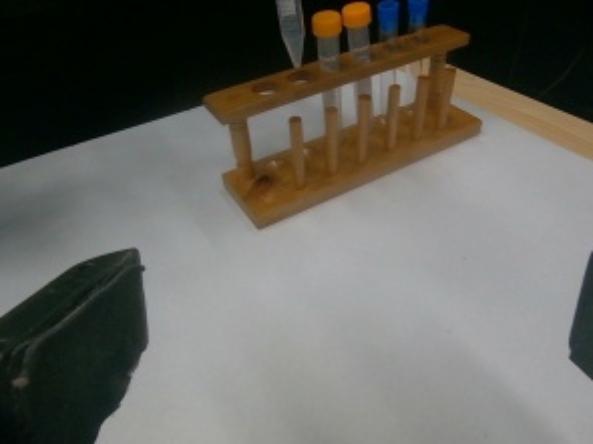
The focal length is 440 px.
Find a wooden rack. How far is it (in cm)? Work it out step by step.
Location: (276, 185)
Endpoints: (235, 160), (449, 94)
Apparent size = sqrt((449 - 235)^2 + (160 - 94)^2) = 224 px
Real size ≈ 19.5 cm
Depth = focal length * real size / apparent size = 440 * 19.5 / 224 = 38.3 cm
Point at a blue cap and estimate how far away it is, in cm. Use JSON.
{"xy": [386, 25], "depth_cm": 34.5}
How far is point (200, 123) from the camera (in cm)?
46.4
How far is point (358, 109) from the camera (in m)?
0.336
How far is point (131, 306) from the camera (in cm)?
8.2
